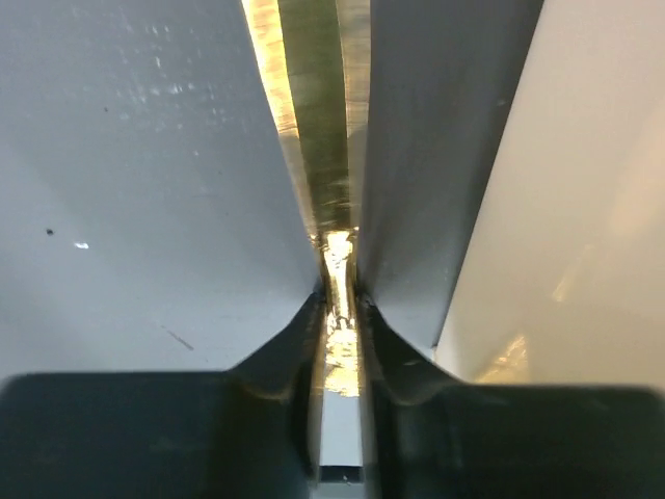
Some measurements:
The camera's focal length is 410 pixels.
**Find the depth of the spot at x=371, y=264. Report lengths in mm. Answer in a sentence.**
From the lens, the spot at x=371, y=264 is about 135 mm away.

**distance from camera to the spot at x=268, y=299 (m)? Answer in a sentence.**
In this image, the depth of the spot at x=268, y=299 is roughly 0.151 m.

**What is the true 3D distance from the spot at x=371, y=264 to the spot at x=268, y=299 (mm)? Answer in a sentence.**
The 3D distance between the spot at x=371, y=264 and the spot at x=268, y=299 comes to 42 mm.

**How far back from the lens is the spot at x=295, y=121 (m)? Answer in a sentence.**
In this image, the depth of the spot at x=295, y=121 is roughly 0.098 m.

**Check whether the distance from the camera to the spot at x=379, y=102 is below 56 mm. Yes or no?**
No.

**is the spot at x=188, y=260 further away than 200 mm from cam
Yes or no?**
No.

